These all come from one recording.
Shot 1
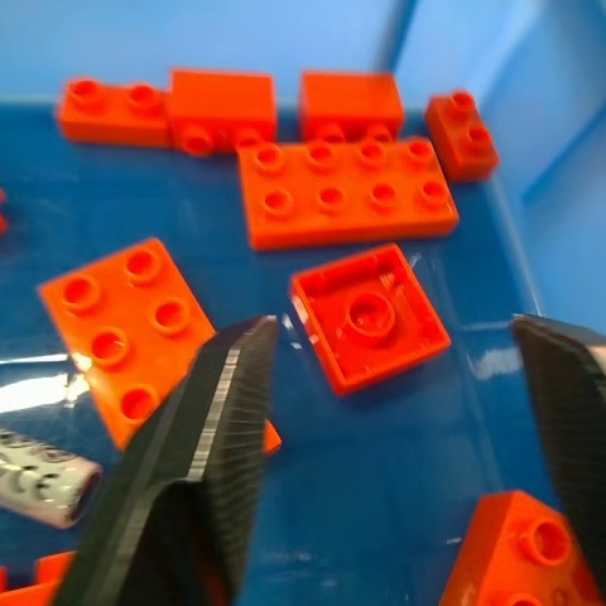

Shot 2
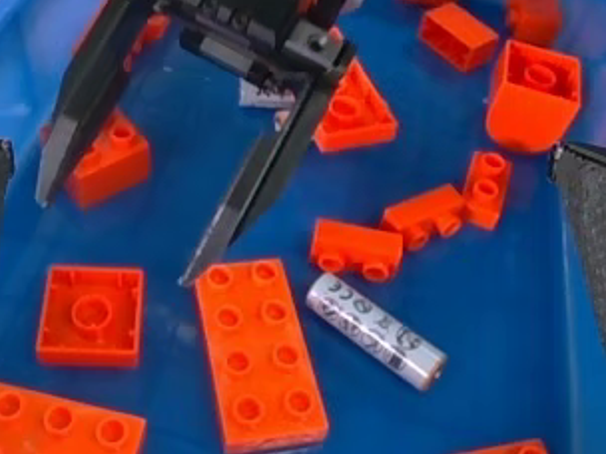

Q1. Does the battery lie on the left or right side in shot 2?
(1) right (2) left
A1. 1

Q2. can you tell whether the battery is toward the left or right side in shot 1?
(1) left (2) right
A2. 1

